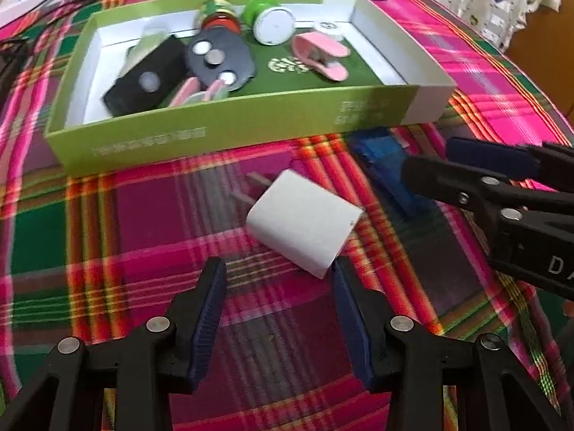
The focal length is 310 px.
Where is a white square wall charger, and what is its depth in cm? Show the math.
Pixel: (304, 227)
Opposite edges: (261, 196), (344, 246)
Size in the image = √((344 − 261)² + (246 − 196)²) = 97 px
Real size ≈ 4.0 cm
Depth = focal length × real size ÷ size in the image = 310 × 4.0 ÷ 97 = 12.8 cm
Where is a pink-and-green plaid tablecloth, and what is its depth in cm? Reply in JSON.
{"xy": [26, 245], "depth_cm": 11.9}
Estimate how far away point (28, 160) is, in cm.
14.6
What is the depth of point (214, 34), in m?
0.177
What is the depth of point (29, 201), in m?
0.132
